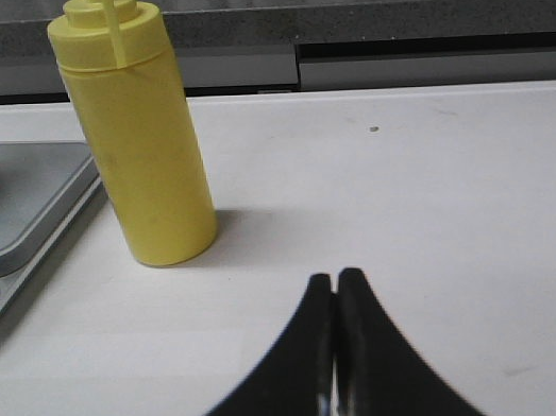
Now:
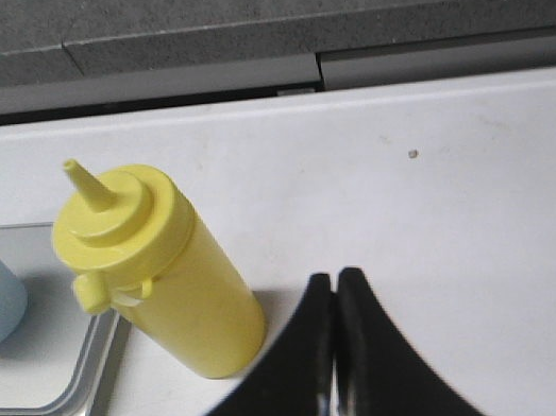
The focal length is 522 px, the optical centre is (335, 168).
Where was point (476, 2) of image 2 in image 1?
[433, 6]
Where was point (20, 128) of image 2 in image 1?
[14, 105]
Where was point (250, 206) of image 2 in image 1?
[219, 157]
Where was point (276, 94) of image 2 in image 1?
[257, 93]
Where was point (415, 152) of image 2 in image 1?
[376, 127]
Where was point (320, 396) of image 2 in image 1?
on the gripper
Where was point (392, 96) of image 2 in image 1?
[360, 94]
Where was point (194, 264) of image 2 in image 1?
[164, 80]
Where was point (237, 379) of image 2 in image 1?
[183, 267]
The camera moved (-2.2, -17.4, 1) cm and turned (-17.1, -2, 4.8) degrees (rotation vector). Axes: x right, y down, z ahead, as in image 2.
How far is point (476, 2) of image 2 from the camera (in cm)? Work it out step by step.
Same point in image 1: (433, 6)
Lens distortion: small
Without the rotation = (433, 6) rotated by (17.1, 2, -4.8) degrees = (446, -201)
Shift in y = -201 − 2 = -203 px
Pixels from centre = -201 − 168 = -369 px
Depth = (focal length × move down − pixels from centre × move ahead) / shift = (522 × (-17.4) − (-369) × 1) / (-203) = (-9082.8 − (-369)) / (-203) = -8713.8 / (-203) = 42.9 cm
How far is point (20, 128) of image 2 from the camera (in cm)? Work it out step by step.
Same point in image 1: (14, 105)
Lens distortion: small
Without the rotation = (14, 105) rotated by (17.1, 2, -4.8) degrees = (4, -31)
Shift in y = -31 − 128 = -159 px
Pixels from centre = -31 − 168 = -199 px
Depth = (focal length × move down − pixels from centre × move ahead) / shift = (522 × (-17.4) − (-199) × 1) / (-159) = (-9082.8 − (-199)) / (-159) = -8883.8 / (-159) = 55.9 cm
